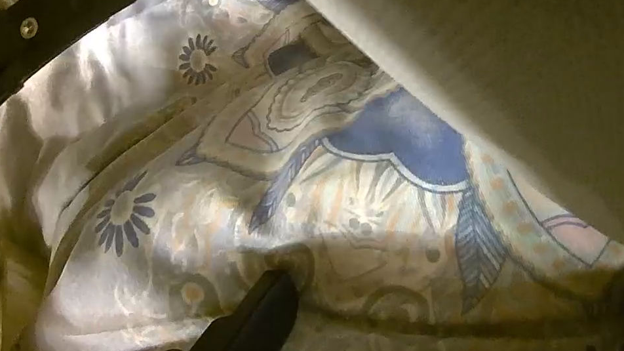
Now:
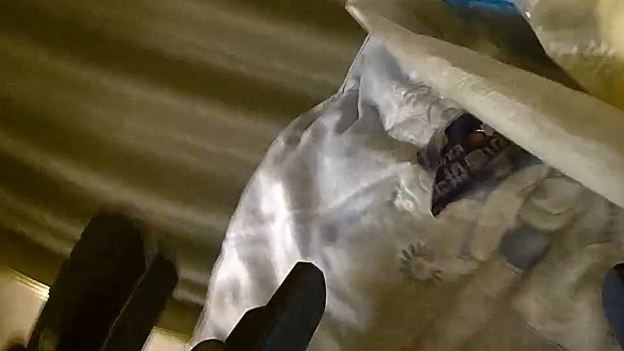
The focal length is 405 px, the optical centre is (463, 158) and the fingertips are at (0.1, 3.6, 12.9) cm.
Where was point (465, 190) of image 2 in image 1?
out of view
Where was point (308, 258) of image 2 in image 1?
[111, 25]
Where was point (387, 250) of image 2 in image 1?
[177, 35]
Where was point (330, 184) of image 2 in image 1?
out of view
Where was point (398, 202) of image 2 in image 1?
out of view
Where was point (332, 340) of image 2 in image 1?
[99, 112]
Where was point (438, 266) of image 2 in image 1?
[214, 63]
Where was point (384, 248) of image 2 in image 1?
[175, 32]
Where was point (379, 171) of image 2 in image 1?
out of view
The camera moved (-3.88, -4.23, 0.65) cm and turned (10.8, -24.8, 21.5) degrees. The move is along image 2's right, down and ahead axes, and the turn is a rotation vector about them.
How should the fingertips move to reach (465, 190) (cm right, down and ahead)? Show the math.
Match in image 1: out of view, so can't triangulate
Depth ≈ 24.8 cm
Right of the camera = (x - centre x) · depth / focal length = (465 - 463) · 24.8 / 405 = 0.1 cm
Down from the camera = (y - centre y) · depth / focal length = (190 - 158) · 24.8 / 405 = 2.0 cm
From the fingertips = (right, down, depth) - fingertips = (0.1, 2.0, 24.8) - (0.1, 3.6, 12.9) = (0.0, -1.6, 11.9) cm
If I closed now, would that point be between the fingertips? no
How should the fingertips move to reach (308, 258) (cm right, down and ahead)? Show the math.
Match in image 1: (111, 25)
Lens distortion: too large to triangulate
Depth ≈ 27.6 cm
Right of the camera ≈ -11.4 cm
Down from the camera ≈ 7.3 cm
From the fingertips = (right, down, depth) - fingertips = (-11.4, 7.3, 27.6) - (0.1, 3.6, 12.9) = (-11.5, 3.7, 14.7) cm
If I closed now, would that point be between the fingertips? no
